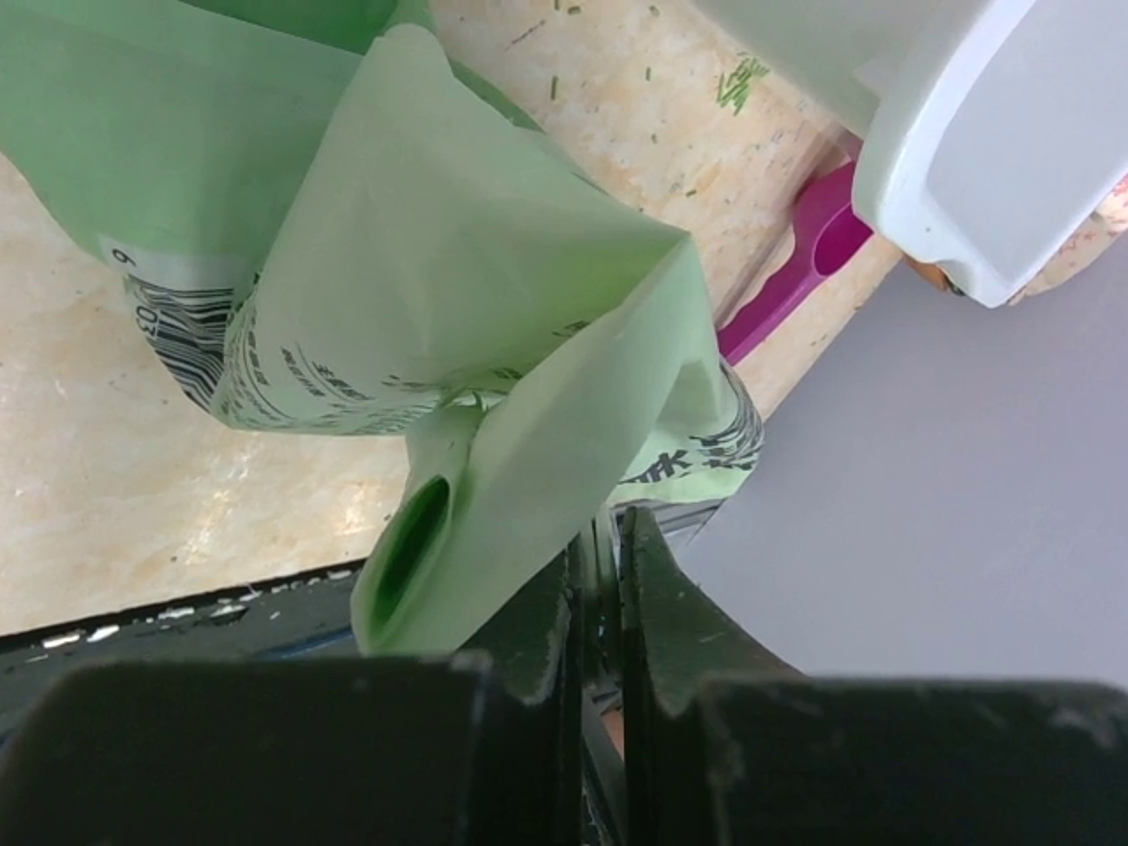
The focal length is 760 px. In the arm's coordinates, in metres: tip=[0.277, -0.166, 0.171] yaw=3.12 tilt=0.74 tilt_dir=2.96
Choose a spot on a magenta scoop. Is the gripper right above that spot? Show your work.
Magenta scoop: pixel (831, 233)
Spot straight below the gripper: (227, 140)
Error right in the picture ≈ 0.314 m
Error up in the picture ≈ -0.203 m
Picture right, in the arm's axes = (cos(yaw), sin(yaw)) = (cos(3.12), sin(3.12)) = (-1.000, 0.022)
Picture up, in the arm's axes = (-sin(yaw), cos(yaw)) = (-0.022, -1.000)
Move = error right * picture right + error up * picture up = 0.314 * (-1.000, 0.022) + (-0.203) * (-0.022, -1.000) = (-0.310, 0.210) m
Target = tip + move = (0.277, -0.166) + (-0.310, 0.210) = (-0.033, 0.044) m
Distance to move = sqrt((-0.310)^2 + 0.210^2) = 0.374 m
Lined up (within 0.02 m)? 0.374 >= 0.02, so no
